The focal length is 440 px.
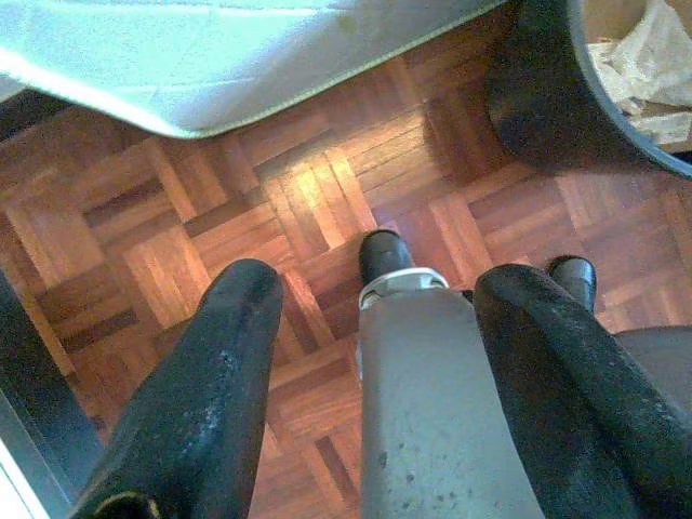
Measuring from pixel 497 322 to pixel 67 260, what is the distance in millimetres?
701

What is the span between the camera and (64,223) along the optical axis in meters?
0.629

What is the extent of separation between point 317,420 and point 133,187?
430 mm

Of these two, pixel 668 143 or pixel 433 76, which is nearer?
pixel 668 143

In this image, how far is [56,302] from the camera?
25.47 inches

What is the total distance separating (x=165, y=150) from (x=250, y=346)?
61.0 centimetres

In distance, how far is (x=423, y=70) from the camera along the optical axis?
1.920 ft

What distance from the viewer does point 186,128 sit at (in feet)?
1.628

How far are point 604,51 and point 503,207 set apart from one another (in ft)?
0.745

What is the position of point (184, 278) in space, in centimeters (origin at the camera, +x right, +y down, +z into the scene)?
(-23.7, 2.6, 63.6)

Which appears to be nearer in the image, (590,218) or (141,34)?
(141,34)

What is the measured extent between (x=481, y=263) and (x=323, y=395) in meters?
0.302

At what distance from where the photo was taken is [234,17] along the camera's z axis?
0.304 metres

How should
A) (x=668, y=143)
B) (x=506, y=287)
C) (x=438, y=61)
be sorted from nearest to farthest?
(x=506, y=287)
(x=668, y=143)
(x=438, y=61)

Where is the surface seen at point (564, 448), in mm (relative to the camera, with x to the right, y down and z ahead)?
(33, 29, 67)

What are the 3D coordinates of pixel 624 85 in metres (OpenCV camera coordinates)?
(0.273, -0.173, 0.431)

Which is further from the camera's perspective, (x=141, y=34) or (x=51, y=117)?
(x=51, y=117)

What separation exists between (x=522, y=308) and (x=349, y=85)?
567 millimetres

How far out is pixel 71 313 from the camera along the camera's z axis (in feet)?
2.128

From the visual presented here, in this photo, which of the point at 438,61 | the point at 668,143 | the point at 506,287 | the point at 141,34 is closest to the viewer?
the point at 506,287

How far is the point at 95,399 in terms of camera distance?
0.666 m

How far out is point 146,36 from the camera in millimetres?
279

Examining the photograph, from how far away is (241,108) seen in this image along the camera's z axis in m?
0.513
